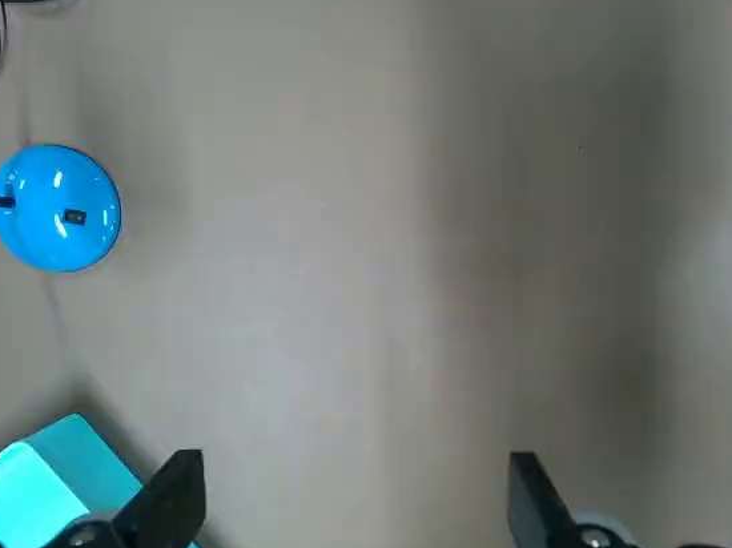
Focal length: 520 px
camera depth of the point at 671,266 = 0.597 m.
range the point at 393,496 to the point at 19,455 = 0.454 m.
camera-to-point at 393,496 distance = 0.639 m.
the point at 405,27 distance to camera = 0.570 m.
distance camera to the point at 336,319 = 0.612 m.
